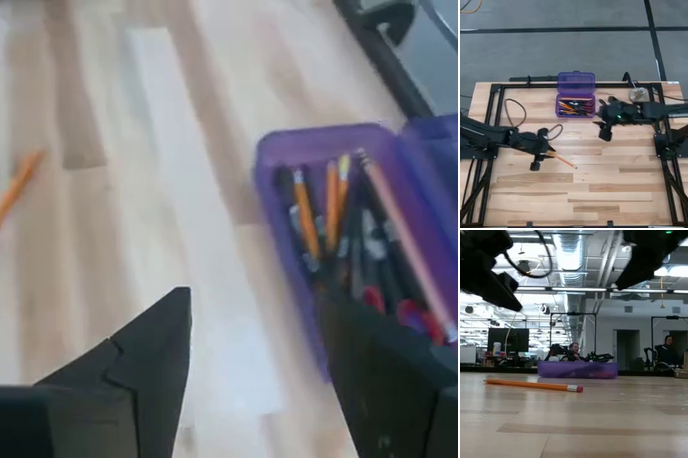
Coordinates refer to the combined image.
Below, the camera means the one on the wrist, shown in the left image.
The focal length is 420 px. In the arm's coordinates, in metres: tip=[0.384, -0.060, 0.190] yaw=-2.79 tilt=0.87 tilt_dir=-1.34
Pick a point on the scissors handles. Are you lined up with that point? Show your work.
Scissors handles: at (416, 315)
Spot straight below the gripper: (190, 399)
Error right in the image ~ 0.177 m
Error up in the image ~ 0.065 m
Image right, in the arm's axes = (cos(yaw), sin(yaw)) = (cos(-2.79), sin(-2.79)) = (-0.939, -0.344)
Image up, in the arm's axes = (-sin(yaw), cos(yaw)) = (0.344, -0.939)
Move = error right * image right + error up * image up = 0.177 * (-0.939, -0.344) + 0.065 * (0.344, -0.939) = (-0.144, -0.122) m
Goal = tip + move = (0.384, -0.060) + (-0.144, -0.122) = (0.240, -0.182) m
Length of the move = sqrt((-0.144)**2 + (-0.122)**2) = 0.189 m
Lined up (within 0.02 m)? 0.189 >= 0.02, so no
